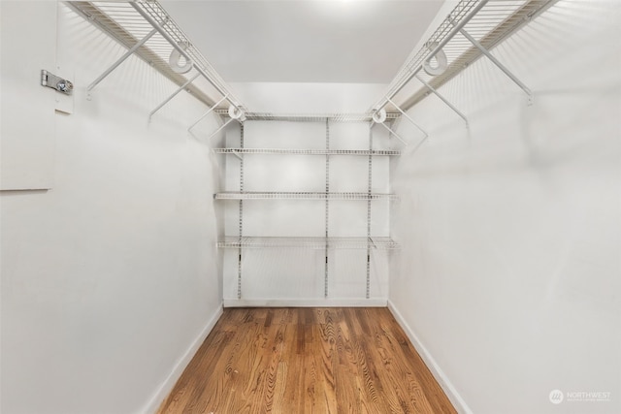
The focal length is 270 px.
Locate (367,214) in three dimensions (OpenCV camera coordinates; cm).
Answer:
(57, 8, 269)

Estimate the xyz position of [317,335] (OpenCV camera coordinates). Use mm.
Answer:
(60, 1060, 2189)

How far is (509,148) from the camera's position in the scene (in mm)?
1092

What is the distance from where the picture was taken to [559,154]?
879mm

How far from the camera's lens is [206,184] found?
216 centimetres

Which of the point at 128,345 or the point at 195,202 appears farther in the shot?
the point at 195,202

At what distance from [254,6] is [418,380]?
242 cm

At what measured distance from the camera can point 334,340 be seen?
2119 millimetres

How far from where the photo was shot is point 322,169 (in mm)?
2635

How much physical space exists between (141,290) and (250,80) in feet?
6.59

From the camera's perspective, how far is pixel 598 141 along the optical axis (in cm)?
76

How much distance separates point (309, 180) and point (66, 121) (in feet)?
6.24

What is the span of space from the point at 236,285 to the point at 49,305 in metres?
1.88

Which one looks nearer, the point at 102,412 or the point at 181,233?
the point at 102,412

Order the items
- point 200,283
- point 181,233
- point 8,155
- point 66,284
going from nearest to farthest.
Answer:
point 8,155, point 66,284, point 181,233, point 200,283

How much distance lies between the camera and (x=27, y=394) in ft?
2.66

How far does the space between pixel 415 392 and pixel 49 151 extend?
6.87ft

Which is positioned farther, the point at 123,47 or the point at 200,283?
the point at 200,283

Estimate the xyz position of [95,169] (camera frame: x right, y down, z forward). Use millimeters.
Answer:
(-840, -148, 1042)

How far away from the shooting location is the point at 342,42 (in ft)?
5.90

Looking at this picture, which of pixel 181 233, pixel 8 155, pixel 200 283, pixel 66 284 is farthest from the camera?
pixel 200 283

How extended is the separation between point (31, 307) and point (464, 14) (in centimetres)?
166

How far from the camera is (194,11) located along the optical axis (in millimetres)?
1498
